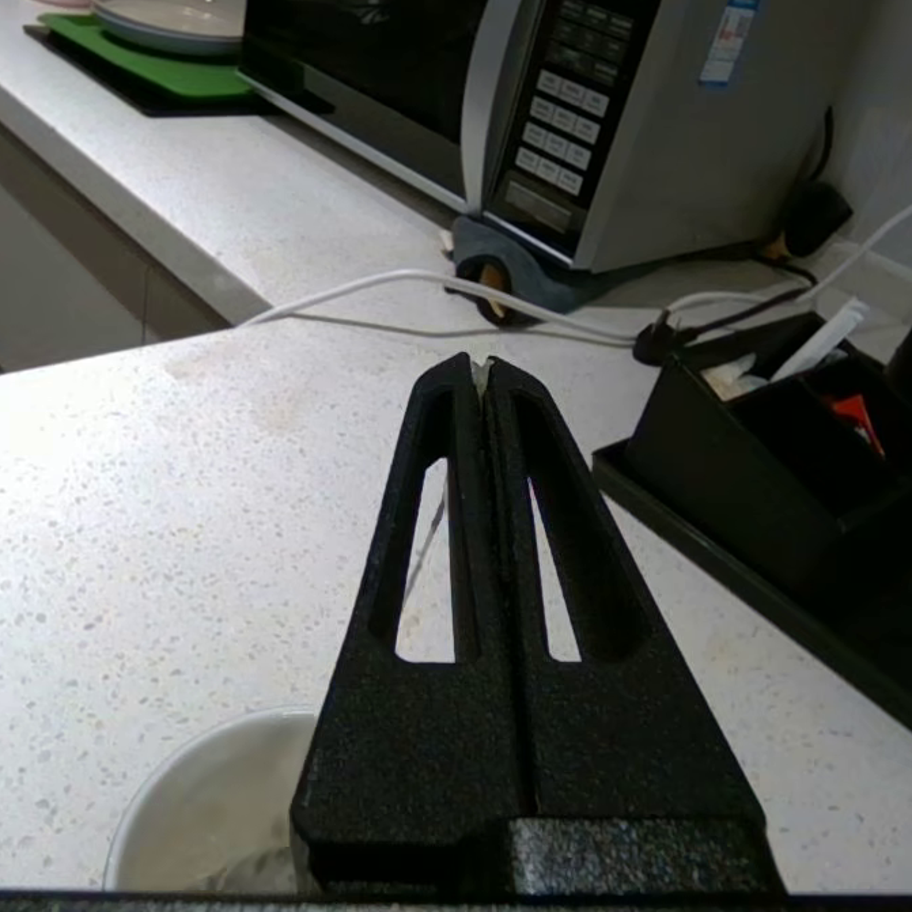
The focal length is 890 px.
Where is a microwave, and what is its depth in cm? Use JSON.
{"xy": [579, 78], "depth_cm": 63.5}
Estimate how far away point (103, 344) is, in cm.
88.1
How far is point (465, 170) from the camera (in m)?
0.718
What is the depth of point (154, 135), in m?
0.826
